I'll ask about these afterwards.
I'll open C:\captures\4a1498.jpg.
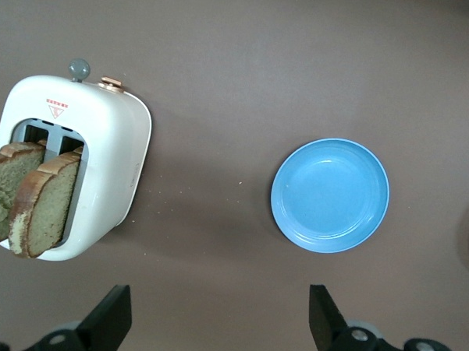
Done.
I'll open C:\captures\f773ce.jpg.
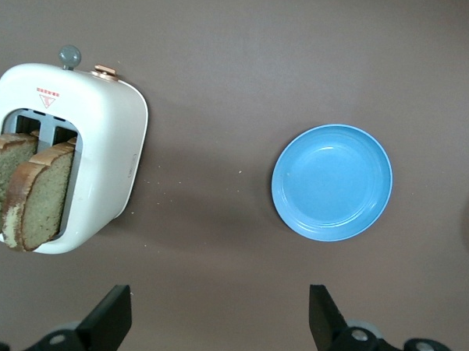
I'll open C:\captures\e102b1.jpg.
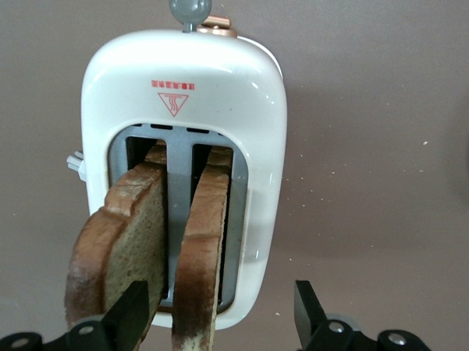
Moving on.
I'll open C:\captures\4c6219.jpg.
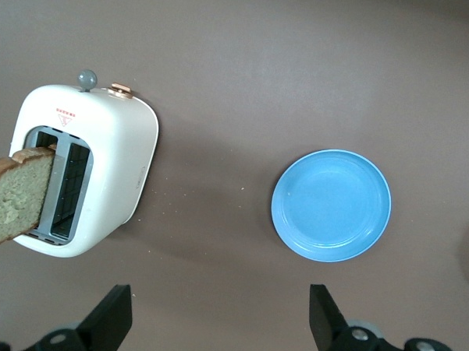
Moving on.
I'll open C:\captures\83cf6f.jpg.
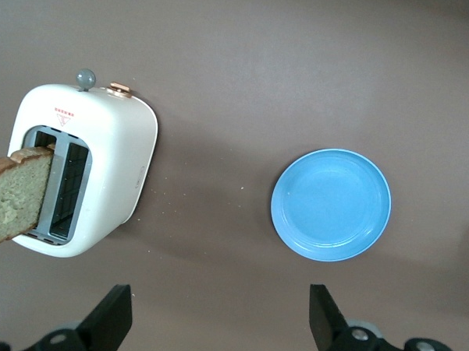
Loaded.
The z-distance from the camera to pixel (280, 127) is 51 cm.
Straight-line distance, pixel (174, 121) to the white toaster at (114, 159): 16 cm.
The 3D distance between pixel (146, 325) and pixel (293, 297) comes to 30 cm.
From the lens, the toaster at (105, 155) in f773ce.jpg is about 36 cm away.
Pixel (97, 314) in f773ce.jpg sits 12 cm from the camera.
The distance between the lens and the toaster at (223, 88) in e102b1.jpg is 17 cm.
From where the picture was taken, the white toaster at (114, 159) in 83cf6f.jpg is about 38 cm away.
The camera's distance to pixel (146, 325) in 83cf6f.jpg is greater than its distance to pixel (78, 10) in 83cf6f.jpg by 12 cm.
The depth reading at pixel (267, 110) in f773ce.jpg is 49 cm.
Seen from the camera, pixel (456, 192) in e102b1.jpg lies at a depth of 35 cm.
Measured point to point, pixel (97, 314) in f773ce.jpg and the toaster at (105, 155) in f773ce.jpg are 27 cm apart.
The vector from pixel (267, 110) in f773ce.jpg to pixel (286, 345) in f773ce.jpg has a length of 46 cm.
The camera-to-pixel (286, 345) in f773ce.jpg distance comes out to 59 cm.
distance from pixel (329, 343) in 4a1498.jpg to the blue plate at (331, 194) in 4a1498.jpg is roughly 43 cm
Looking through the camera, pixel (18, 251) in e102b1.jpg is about 44 cm away.
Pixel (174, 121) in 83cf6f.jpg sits 52 cm from the camera.
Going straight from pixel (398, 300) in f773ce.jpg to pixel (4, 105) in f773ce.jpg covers 69 cm.
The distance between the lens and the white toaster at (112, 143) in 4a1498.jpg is 36 cm.
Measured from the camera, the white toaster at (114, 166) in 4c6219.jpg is 38 cm away.
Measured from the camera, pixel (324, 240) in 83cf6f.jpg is 54 cm away.
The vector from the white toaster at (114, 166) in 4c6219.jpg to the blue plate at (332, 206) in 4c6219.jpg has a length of 36 cm.
